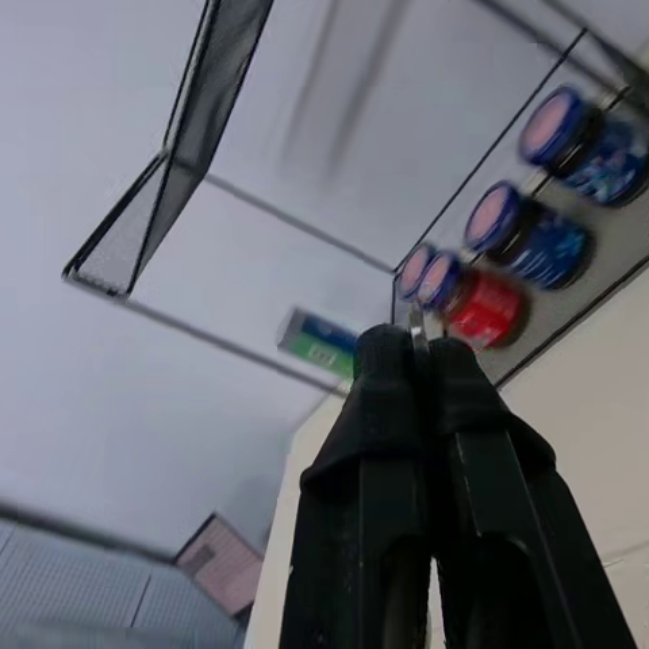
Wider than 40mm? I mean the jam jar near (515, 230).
yes
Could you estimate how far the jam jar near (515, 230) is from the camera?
approximately 37.7cm
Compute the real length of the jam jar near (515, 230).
approximately 9.1cm
